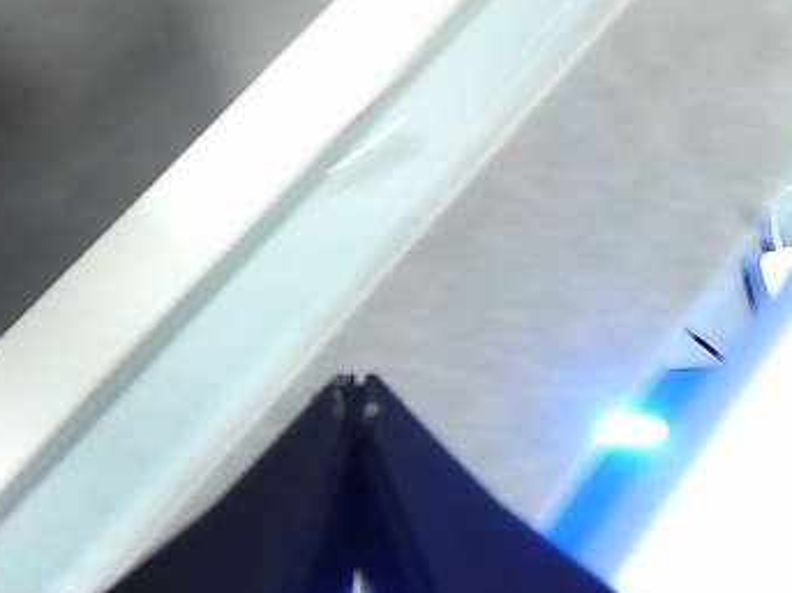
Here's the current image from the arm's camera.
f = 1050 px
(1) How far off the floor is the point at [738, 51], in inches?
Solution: 0.0
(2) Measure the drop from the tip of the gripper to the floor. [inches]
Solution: 5.7
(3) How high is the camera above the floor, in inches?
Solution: 10.3
